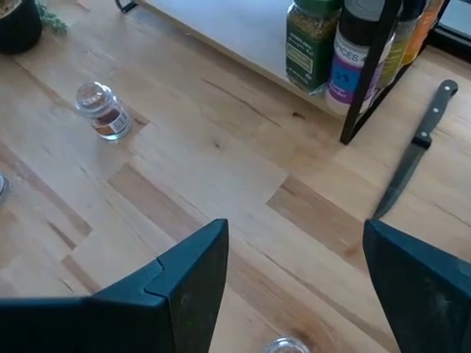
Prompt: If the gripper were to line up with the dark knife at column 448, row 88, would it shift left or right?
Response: right

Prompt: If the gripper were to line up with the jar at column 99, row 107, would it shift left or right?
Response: left

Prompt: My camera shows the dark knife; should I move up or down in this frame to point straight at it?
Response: up

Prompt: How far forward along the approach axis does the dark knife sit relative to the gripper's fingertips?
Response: 30.3 cm

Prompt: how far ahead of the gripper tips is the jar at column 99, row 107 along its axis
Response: 24.6 cm

